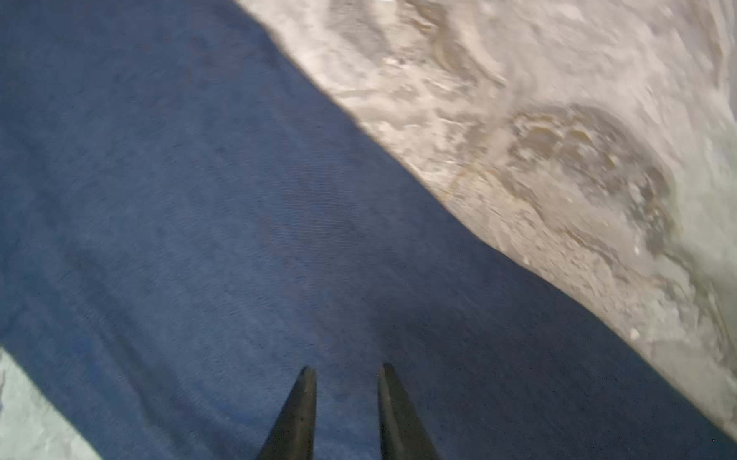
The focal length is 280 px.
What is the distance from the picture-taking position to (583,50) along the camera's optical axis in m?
0.18

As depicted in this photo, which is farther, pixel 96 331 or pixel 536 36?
pixel 536 36

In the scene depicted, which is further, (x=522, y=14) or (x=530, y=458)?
(x=522, y=14)

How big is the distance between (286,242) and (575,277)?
0.17 metres

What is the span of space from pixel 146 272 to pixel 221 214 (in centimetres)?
4.8

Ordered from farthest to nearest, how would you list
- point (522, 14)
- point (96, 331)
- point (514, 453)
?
point (522, 14) → point (514, 453) → point (96, 331)

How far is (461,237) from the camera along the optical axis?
0.17 m

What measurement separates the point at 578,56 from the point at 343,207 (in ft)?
0.56

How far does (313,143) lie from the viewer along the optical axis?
0.15 meters

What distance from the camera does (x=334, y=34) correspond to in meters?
0.16

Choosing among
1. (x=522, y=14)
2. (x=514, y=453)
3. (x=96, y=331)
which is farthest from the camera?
(x=522, y=14)

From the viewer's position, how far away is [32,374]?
0.13 meters

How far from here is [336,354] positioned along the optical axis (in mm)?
151

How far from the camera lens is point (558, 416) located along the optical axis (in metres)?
0.16

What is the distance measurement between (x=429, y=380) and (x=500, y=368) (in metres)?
0.04

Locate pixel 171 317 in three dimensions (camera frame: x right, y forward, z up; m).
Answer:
(-0.105, 0.141, -0.043)

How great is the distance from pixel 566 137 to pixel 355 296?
0.16 meters

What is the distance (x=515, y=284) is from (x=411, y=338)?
6.6 centimetres

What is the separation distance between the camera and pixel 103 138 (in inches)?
5.44

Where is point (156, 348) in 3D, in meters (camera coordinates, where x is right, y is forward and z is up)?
(-0.111, 0.140, -0.058)

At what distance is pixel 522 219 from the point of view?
17.4 cm

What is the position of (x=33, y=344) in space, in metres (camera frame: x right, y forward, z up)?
(-0.175, 0.133, -0.056)
